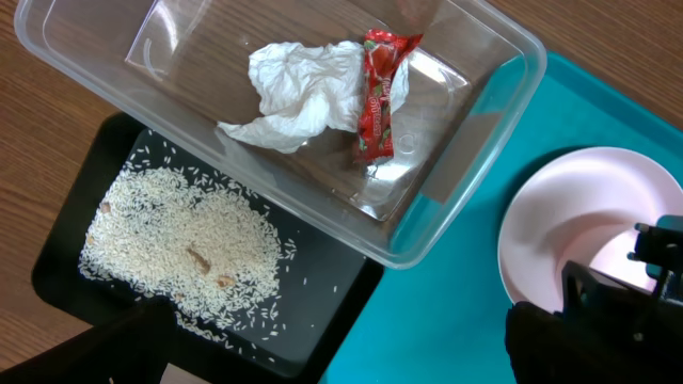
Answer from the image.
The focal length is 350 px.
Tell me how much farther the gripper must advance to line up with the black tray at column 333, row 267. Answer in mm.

205 millimetres

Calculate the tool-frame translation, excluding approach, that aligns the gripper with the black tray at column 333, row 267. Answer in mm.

9 millimetres to the left; 144 millimetres down

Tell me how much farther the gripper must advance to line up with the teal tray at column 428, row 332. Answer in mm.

184 millimetres

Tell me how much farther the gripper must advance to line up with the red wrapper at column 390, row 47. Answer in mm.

254 millimetres

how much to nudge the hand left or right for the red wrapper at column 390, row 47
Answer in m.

0.041 metres to the right

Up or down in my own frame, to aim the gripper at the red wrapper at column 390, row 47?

Up

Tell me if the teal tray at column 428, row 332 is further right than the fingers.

Yes

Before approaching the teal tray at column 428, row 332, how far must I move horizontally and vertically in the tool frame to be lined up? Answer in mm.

87 millimetres to the right; 211 millimetres down

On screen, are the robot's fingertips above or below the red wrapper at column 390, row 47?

Below

